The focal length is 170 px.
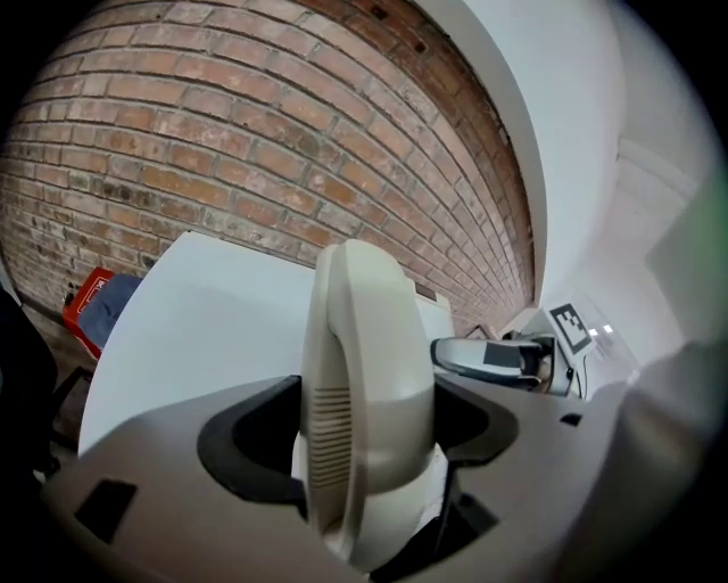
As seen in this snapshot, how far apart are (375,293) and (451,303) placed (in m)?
1.003

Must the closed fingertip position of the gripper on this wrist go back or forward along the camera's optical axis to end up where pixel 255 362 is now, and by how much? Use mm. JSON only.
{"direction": "forward", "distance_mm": 118}

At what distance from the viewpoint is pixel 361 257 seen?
0.287 ft

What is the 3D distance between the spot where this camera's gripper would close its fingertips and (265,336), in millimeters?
239

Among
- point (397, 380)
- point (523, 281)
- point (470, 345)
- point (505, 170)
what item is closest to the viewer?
point (397, 380)

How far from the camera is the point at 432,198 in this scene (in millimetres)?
456

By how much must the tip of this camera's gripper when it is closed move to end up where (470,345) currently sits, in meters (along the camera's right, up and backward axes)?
(0.083, 0.008, -0.020)

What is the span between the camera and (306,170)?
1.031 feet

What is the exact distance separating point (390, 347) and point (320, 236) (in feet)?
1.376

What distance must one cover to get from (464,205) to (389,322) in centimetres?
62.9

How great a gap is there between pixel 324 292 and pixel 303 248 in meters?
0.392

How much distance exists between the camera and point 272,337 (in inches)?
10.80

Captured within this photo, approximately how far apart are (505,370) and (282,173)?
1.537 ft

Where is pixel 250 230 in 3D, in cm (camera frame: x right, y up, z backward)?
(-27.1, 14.8, -35.5)

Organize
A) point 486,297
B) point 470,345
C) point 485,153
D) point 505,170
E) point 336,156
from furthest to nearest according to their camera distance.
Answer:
1. point 486,297
2. point 505,170
3. point 485,153
4. point 336,156
5. point 470,345

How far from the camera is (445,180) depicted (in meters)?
0.425

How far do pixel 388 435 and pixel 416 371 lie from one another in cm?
2.8

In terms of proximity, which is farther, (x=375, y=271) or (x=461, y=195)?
(x=461, y=195)

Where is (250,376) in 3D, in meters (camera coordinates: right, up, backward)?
(-0.166, -0.123, -0.210)

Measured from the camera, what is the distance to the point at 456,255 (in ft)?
2.199

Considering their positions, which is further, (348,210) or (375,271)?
(348,210)

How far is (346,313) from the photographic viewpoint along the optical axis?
0.074 meters

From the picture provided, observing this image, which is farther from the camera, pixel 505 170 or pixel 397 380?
pixel 505 170

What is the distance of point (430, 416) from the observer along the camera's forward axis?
63 mm

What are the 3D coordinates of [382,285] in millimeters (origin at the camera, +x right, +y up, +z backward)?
(9, 3, -81)

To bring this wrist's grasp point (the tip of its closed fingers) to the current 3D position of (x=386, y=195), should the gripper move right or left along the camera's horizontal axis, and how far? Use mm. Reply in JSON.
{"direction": "right", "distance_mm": 49}

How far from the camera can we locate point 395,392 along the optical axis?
0.060 m
